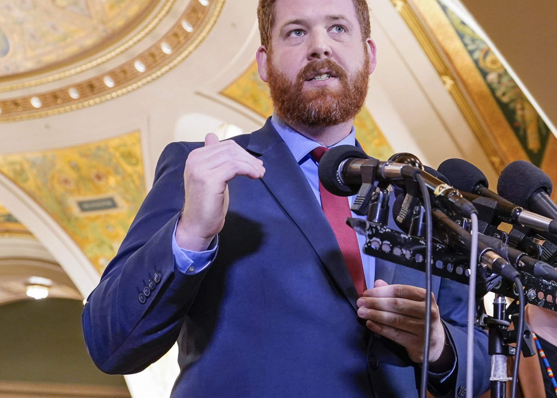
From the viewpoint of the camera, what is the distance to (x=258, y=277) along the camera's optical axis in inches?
56.7

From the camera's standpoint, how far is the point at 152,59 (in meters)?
8.44

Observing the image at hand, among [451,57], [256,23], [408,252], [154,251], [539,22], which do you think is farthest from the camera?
[256,23]

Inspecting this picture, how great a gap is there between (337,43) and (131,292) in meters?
0.73

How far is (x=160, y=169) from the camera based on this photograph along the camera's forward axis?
1.67 metres

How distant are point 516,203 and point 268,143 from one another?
575 mm

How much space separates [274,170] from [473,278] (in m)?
0.63

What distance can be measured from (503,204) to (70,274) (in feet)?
33.8

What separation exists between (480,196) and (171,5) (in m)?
7.02

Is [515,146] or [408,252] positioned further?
[515,146]

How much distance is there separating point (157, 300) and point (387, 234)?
0.46m

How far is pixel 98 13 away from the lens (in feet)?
28.4

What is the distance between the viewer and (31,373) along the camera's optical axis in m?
15.2

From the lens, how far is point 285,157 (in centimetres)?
161

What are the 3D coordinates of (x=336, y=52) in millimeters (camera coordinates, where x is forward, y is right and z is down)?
(1645, 132, -335)

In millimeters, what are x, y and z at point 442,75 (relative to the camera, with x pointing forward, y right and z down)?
(6392, 1471, -1108)

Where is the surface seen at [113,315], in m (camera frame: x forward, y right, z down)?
(1.39, -0.31, 0.22)

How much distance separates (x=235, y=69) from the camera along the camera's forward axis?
8189 mm

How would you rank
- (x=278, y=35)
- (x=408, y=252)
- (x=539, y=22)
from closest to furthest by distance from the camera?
1. (x=408, y=252)
2. (x=278, y=35)
3. (x=539, y=22)

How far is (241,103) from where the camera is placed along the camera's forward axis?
8.46 metres

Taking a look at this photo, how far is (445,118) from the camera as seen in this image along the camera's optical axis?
6.61 meters

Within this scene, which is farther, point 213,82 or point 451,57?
point 213,82

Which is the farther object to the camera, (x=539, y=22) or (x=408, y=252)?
(x=539, y=22)
